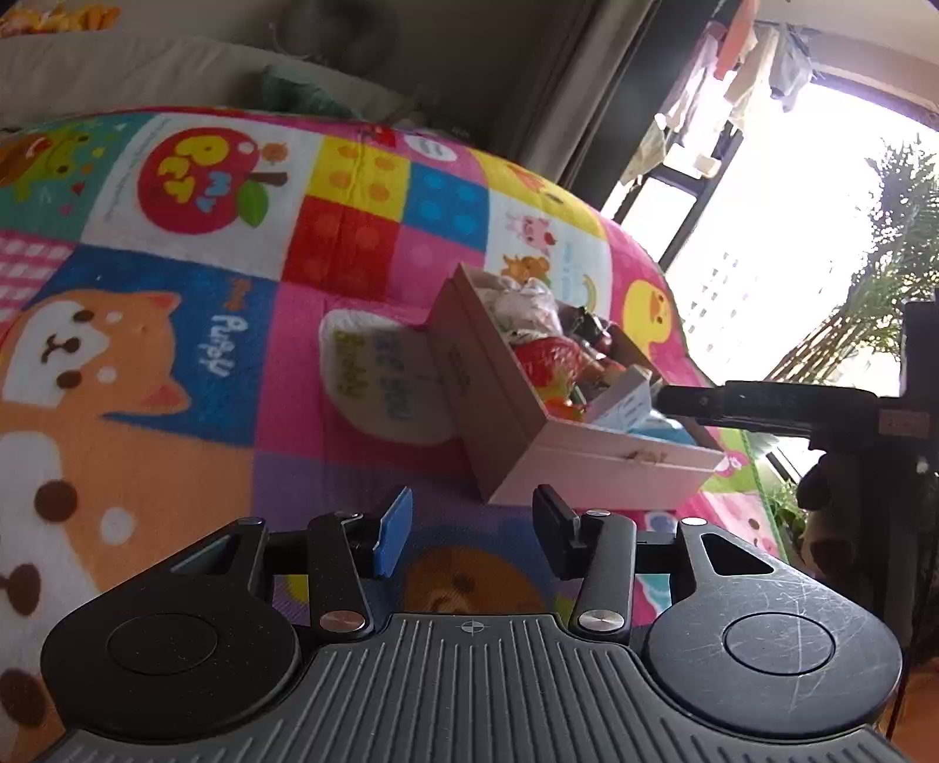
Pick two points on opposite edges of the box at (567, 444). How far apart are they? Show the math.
Physical span: about 22.7 cm
Endpoints: (429, 344), (656, 509)
Span in the image = sqrt((656 - 429)^2 + (509 - 344)^2) = 281 px
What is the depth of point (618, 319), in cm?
56.9
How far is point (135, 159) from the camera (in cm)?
27.5
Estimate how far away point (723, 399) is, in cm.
18.9
